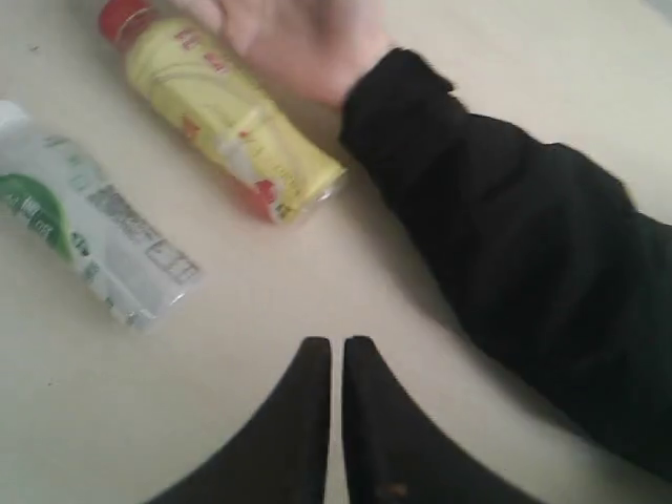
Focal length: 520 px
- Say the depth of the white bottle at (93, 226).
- It's 32.0 centimeters away.
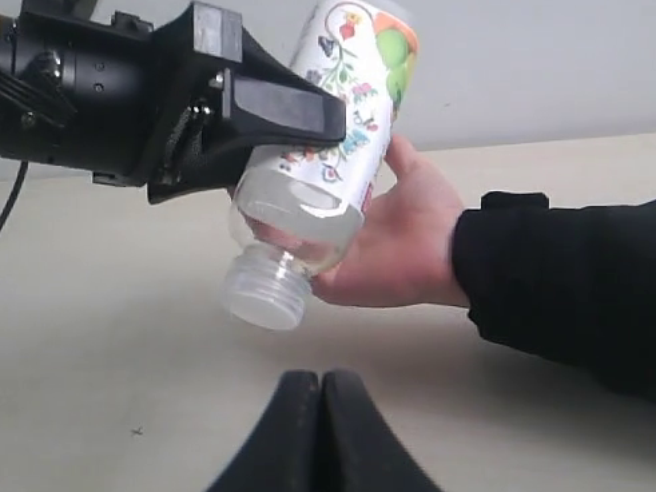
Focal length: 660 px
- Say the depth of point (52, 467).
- It's 43.0 centimeters away.
